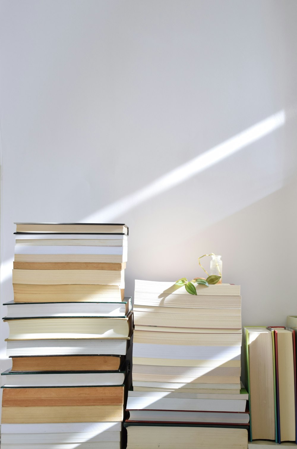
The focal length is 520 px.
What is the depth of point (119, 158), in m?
1.045
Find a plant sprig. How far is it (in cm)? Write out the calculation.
Location: (197, 281)
Edge pixels: (175, 285), (220, 278)
Apparent span = √((220 − 175)² + (285 − 278)²) = 46 px
True span ≈ 7.8 cm
Depth = focal length × true span ÷ apparent span = 520 × 7.8 ÷ 46 = 88.2 cm
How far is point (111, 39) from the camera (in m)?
1.061
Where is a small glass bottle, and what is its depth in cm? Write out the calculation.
Location: (216, 266)
Edge pixels: (214, 254), (218, 283)
Apparent span = √((218 − 214)² + (283 − 254)²) = 29 px
True span ≈ 5.4 cm
Depth = focal length × true span ÷ apparent span = 520 × 5.4 ÷ 29 = 96.8 cm
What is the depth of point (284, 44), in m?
1.034
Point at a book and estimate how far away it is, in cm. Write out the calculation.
Location: (69, 327)
Edge pixels: (9, 329), (131, 326)
Apparent span = √((131 − 9)² + (329 − 326)²) = 122 px
True span ≈ 20.5 cm
Depth = focal length × true span ÷ apparent span = 520 × 20.5 ÷ 122 = 87.4 cm
